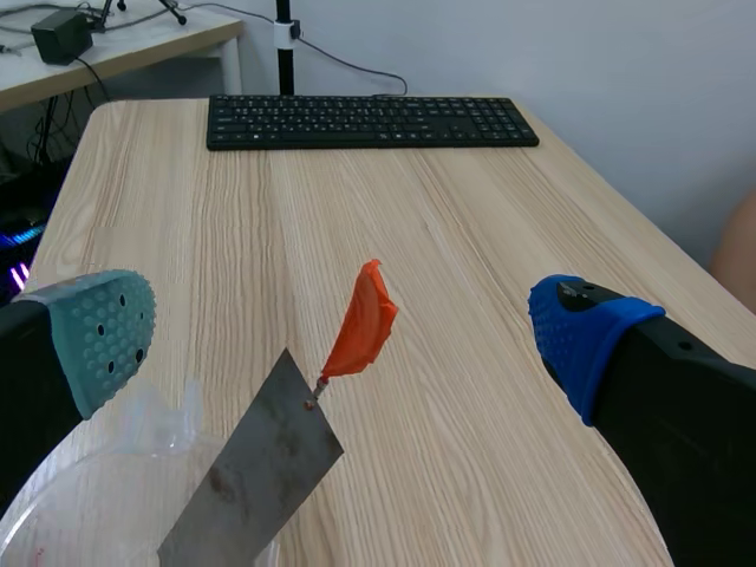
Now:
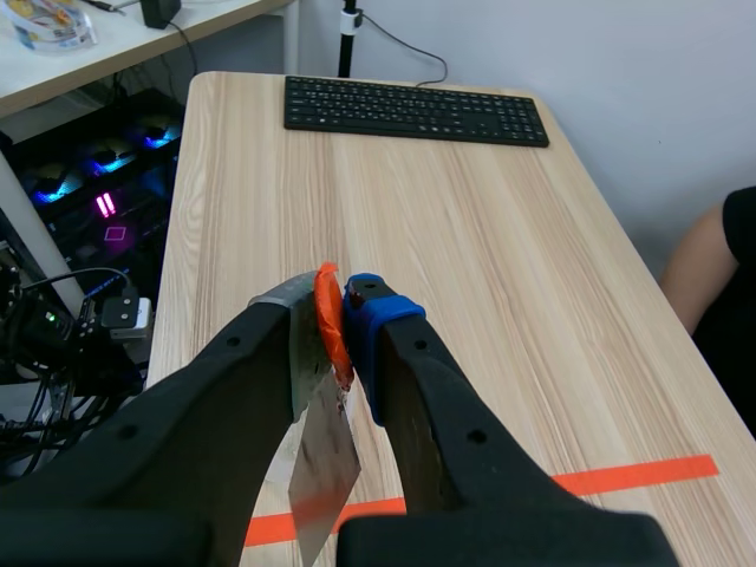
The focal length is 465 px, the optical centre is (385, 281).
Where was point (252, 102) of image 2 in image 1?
[168, 126]
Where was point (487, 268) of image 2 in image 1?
[490, 288]
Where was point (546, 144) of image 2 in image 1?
[536, 142]
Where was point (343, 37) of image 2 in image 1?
[280, 52]
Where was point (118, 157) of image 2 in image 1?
[32, 226]
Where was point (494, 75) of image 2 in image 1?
[460, 84]
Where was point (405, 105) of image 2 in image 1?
[359, 114]
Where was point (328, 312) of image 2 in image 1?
moved
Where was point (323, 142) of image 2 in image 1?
[257, 160]
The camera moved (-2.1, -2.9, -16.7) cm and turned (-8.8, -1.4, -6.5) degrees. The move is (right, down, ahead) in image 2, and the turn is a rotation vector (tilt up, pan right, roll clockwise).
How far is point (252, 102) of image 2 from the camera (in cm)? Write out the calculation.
Match in image 1: (168, 126)
Lens distortion: small
With the camera's turn undone = (168, 126) rotated by (8.8, 1.4, 6.5) degrees = (191, 19)
Shift in y = 19 - 102 = -83 px
Pixels from centre = 19 - 281 = -262 px
Depth = (focal length * move down - pixels from centre * move ahead) / shift = (465 * (-2.9) - (-262) * (-16.7)) / (-83) = (-1348.5 - 4375.4) / (-83) = -5723.9 / (-83) = 69.0 cm
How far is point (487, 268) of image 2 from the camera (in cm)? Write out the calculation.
Match in image 1: (490, 288)
Lens distortion: small
With the camera's turn undone = (490, 288) rotated by (8.8, 1.4, 6.5) degrees = (505, 229)
Shift in y = 229 - 268 = -39 px
Pixels from centre = 229 - 281 = -52 px
Depth = (focal length * move down - pixels from centre * move ahead) / shift = (465 * (-2.9) - (-52) * (-16.7)) / (-39) = (-1348.5 - 868.4) / (-39) = -2216.9 / (-39) = 56.8 cm
